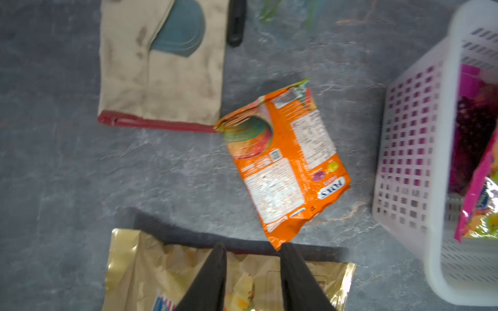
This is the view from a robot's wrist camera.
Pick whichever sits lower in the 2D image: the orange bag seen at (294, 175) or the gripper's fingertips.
the gripper's fingertips
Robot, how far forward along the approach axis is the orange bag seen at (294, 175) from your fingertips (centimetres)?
11.7 cm
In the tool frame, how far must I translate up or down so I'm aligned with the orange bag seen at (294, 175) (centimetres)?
3.2 cm down
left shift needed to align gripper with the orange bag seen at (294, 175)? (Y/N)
N
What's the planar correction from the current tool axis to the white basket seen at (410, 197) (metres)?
0.172 m to the right; 0.036 m down
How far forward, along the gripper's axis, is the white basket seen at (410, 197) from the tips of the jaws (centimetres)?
8.5 cm
